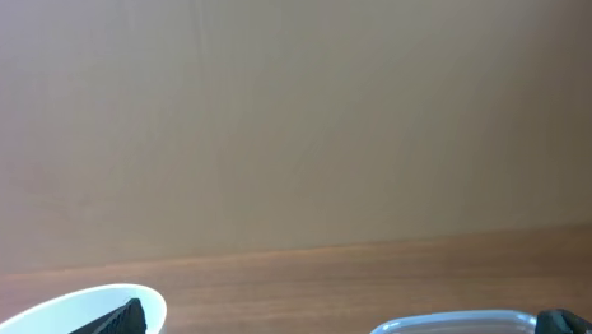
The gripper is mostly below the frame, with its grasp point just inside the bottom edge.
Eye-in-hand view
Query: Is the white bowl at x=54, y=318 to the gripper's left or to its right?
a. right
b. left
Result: b
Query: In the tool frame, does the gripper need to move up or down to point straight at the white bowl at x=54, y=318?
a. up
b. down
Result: b
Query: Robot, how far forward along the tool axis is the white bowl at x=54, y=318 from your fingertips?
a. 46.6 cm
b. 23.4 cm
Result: b
